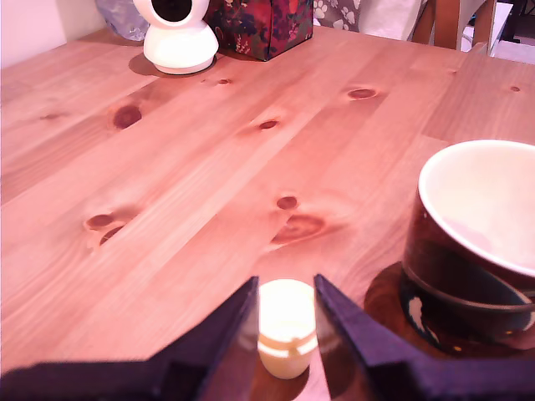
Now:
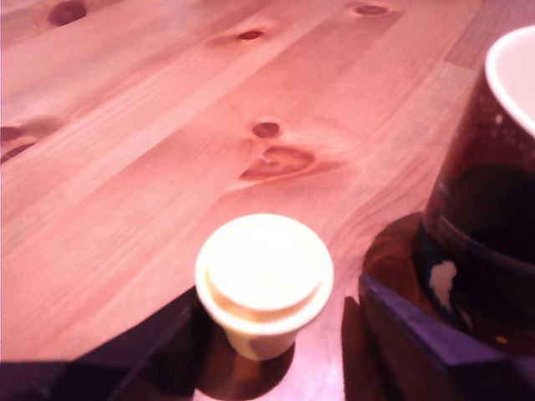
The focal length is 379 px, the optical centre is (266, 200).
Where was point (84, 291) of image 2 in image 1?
[176, 330]
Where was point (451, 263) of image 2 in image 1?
[418, 298]
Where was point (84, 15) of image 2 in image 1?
[140, 118]
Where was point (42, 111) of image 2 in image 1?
[124, 200]
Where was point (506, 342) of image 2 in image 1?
[460, 349]
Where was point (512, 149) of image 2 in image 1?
[433, 232]
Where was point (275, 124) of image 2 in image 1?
[293, 198]
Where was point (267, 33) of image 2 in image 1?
[281, 122]
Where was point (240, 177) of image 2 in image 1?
[271, 241]
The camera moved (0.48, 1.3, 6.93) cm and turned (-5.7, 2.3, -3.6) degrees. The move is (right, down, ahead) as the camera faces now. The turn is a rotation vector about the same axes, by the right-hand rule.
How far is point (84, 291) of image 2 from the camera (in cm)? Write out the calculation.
Same point in image 1: (176, 330)
Lens distortion: small
With the camera's turn undone = (176, 330) rotated by (5.7, -2.3, 3.6) degrees = (156, 284)
Disparity in x = 156 − 84 = 72 px
Pixels from centre = 156 − 266 = -110 px
Depth = (focal length × move right − pixels from centre × move ahead) / disparity = (379 × 0.48 − (-110) × 6.93) / 72 = (181.92 − (-762.3)) / 72 = 944.22 / 72 = 13.1 cm
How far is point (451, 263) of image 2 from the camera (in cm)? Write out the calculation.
Same point in image 1: (418, 298)
Lens distortion: small
With the camera's turn undone = (418, 298) rotated by (5.7, -2.3, 3.6) degrees = (393, 266)
Disparity in x = 393 − 451 = -58 px
Pixels from centre = 393 − 266 = 127 px
Depth = (focal length × move right − pixels from centre × move ahead) / disparity = (379 × 0.48 − 127 × 6.93) / (-58) = (181.92 − 880.11) / (-58) = -698.19 / (-58) = 12.0 cm
